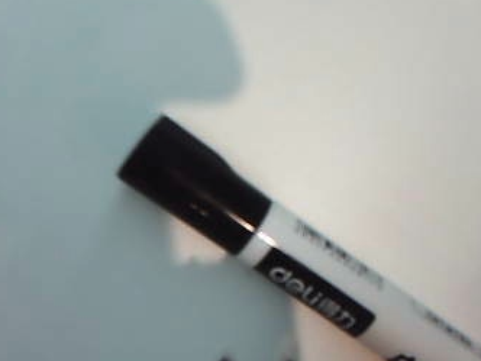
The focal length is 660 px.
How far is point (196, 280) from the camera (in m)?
0.149
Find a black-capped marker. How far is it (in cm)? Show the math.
Pixel: (171, 167)
Edge pixels: (362, 342), (399, 290)
Size in the image = √((399 - 362)² + (342 - 290)²) = 64 px
Real size ≈ 1.4 cm
Depth = focal length × real size / size in the image = 660 × 1.4 / 64 = 14.4 cm
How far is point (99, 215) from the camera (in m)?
0.146
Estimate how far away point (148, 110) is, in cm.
14.8
